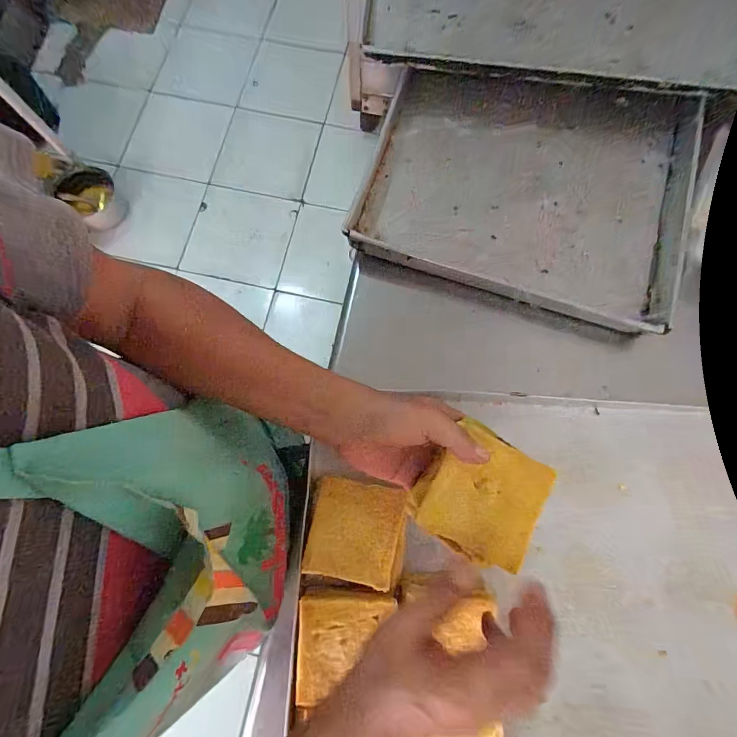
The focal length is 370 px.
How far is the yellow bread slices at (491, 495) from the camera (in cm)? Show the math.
Edges: (411, 488), (524, 560)
Real size ~ 11.3 cm
Size in pixels = sqrt((524 - 411)**2 + (560 - 488)**2) = 134 px
Depth = focal length * real size / size in pixels = 370 * 11.3 / 134 = 31.2 cm
